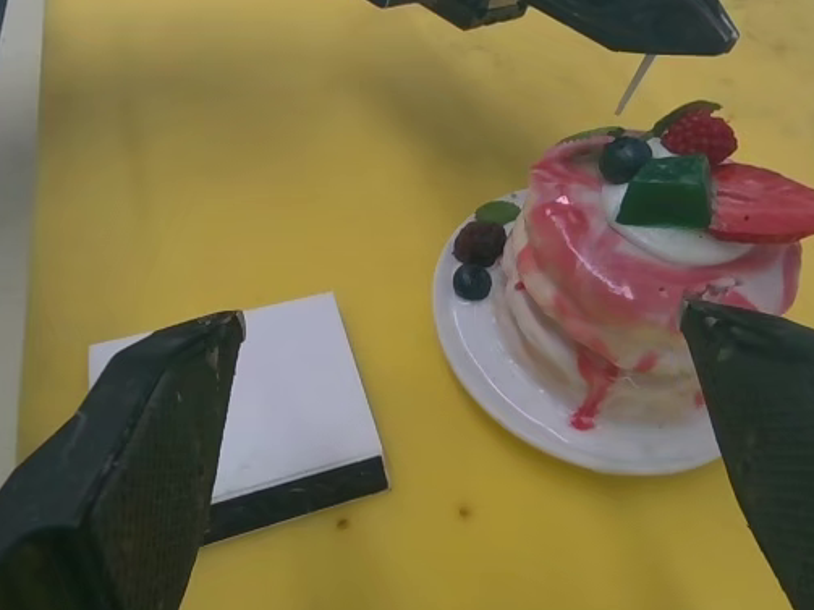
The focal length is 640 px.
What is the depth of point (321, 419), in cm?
20.5
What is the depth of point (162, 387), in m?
0.074
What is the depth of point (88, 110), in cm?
31.2
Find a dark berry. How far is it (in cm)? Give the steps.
Pixel: (628, 152)
Opposite edges: (604, 176), (640, 140)
Span in pixels = √((640 - 604)² + (176 - 140)²) = 51 px
Physical span ≈ 1.4 cm
Depth = focal length · physical span / span in pixels = 640 · 1.4 / 51 = 17.6 cm
